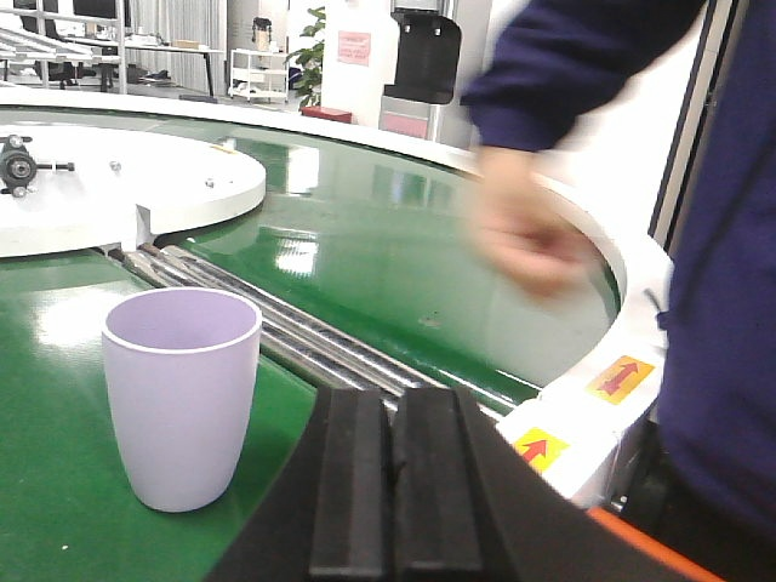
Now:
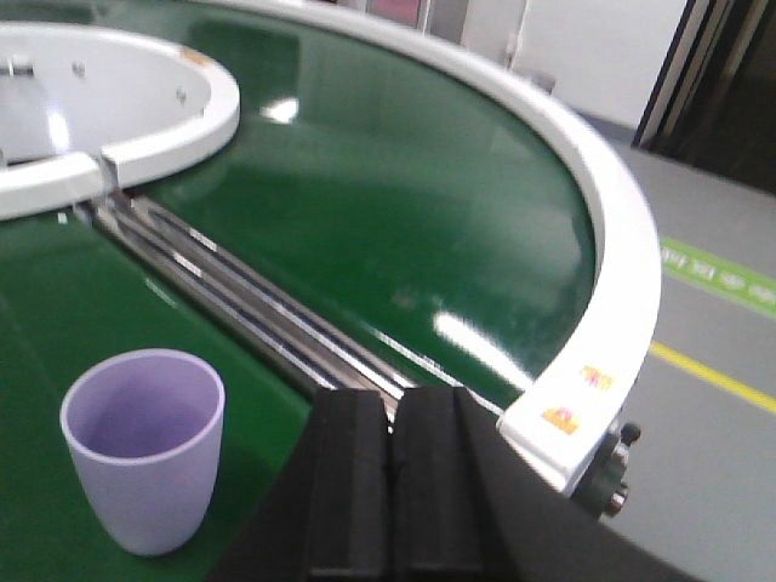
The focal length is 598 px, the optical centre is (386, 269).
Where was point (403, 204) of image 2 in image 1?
[421, 256]
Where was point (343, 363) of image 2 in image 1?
[369, 369]
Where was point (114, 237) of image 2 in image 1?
[144, 274]
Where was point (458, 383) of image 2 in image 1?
[488, 388]
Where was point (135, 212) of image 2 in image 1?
[165, 257]
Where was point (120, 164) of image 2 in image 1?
[153, 211]
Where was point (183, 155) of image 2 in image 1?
[212, 214]
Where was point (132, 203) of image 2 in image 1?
[162, 250]
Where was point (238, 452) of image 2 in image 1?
[265, 434]
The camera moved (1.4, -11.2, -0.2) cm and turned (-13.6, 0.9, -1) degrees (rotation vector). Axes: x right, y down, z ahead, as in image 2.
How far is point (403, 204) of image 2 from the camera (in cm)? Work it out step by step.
Same point in image 1: (421, 256)
Lens distortion: small
Corrected for the turn = (421, 256) rotated by (13.6, -0.9, 1) degrees = (414, 111)
Shift in y = 111 − 204 = -93 px
Pixels from centre = 111 − 269 = -158 px
Depth = (focal length × move down − pixels from centre × move ahead) ÷ shift = (598 × (-11.2) − (-158) × (-0.2)) ÷ (-93) = (-6697.6 − 31.6) ÷ (-93) = -6729.2 ÷ (-93) = 72.4 cm
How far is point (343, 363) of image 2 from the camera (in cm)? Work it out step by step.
Same point in image 1: (369, 369)
Lens distortion: small
Corrected for the turn = (369, 369) rotated by (13.6, -0.9, 1) degrees = (359, 226)
Shift in y = 226 − 363 = -137 px
Pixels from centre = 226 − 269 = -43 px
Depth = (focal length × move down − pixels from centre × move ahead) ÷ shift = (598 × (-11.2) − (-43) × (-0.2)) ÷ (-137) = (-6697.6 − 8.6) ÷ (-137) = -6706.2 ÷ (-137) = 49.0 cm
